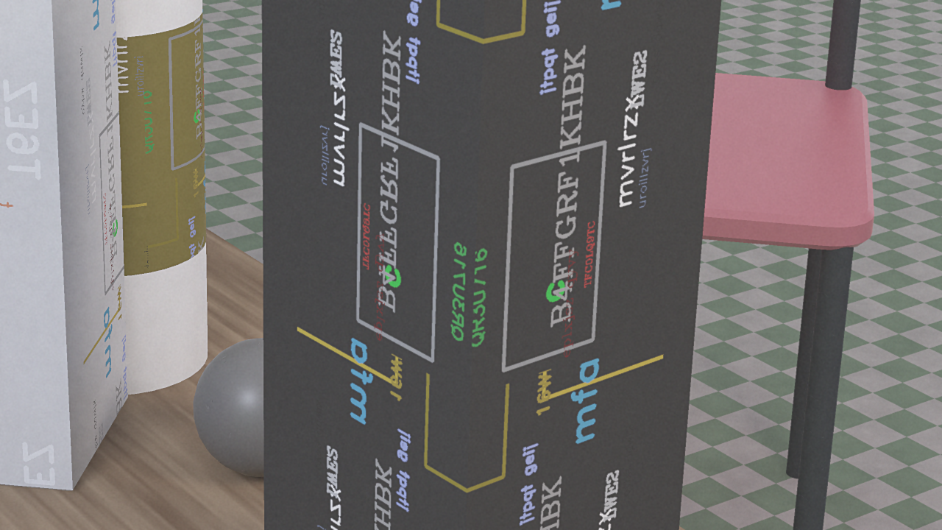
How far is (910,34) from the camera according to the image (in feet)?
13.464

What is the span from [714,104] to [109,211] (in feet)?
5.285

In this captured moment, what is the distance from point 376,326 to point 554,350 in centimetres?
3.9

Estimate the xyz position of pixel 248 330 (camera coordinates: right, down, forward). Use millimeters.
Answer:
(-74, 22, 714)

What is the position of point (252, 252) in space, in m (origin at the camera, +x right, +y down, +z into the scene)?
(-0.305, -0.017, 2.986)

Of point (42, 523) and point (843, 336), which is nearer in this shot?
point (42, 523)

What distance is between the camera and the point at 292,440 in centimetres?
49.2

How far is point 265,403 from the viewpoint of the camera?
0.498 m

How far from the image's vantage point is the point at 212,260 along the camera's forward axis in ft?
2.521

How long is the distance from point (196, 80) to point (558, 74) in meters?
0.248

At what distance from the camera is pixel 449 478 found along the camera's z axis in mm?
448

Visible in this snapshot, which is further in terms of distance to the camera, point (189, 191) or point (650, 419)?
point (189, 191)

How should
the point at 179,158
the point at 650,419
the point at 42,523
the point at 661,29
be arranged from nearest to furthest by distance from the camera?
the point at 661,29 → the point at 650,419 → the point at 42,523 → the point at 179,158

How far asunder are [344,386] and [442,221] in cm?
5.9

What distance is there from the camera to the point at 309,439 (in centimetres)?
48.6

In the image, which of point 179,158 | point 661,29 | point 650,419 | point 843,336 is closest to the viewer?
point 661,29

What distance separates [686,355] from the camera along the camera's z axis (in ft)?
1.569

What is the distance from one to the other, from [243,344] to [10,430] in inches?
2.73

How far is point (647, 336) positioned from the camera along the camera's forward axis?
46.7 cm

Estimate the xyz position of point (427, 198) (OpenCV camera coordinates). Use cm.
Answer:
(-0.9, -1.3, 43.2)

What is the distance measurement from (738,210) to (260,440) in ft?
4.422

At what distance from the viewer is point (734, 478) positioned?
7.939ft
